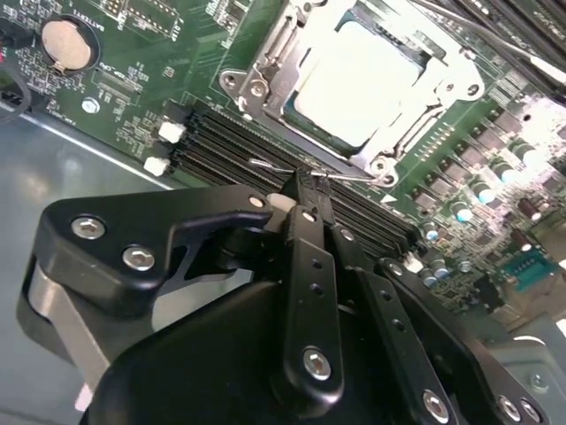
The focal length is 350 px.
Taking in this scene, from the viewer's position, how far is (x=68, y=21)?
0.142 metres

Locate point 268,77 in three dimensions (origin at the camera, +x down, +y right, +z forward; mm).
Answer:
(-58, -6, 152)

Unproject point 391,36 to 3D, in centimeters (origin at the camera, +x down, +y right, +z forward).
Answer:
(-7.1, 4.5, 14.2)

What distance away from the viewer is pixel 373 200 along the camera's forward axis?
19.2cm

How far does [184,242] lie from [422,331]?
2.78 inches

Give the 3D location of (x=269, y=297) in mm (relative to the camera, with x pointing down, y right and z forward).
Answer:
(20, -3, 83)

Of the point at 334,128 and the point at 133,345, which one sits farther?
the point at 334,128

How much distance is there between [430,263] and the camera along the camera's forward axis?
0.218m

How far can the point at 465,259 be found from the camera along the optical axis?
215 mm

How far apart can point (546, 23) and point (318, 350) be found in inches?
6.27

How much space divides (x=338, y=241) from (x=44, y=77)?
0.503 feet

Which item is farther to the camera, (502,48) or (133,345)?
(502,48)

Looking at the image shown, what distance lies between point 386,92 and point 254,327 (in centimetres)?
12.0

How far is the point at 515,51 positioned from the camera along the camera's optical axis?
14.5 centimetres

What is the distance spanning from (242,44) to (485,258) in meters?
0.186

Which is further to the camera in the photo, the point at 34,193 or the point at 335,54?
the point at 34,193

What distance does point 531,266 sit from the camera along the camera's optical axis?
206 mm

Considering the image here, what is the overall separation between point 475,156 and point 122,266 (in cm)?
16.3

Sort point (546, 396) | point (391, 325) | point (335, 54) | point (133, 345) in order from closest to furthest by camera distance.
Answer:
point (133, 345) → point (391, 325) → point (335, 54) → point (546, 396)

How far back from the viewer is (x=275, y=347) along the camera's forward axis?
0.066 meters

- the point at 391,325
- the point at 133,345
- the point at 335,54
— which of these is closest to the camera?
the point at 133,345

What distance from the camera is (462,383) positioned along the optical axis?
86 millimetres

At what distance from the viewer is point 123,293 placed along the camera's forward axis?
0.065 m
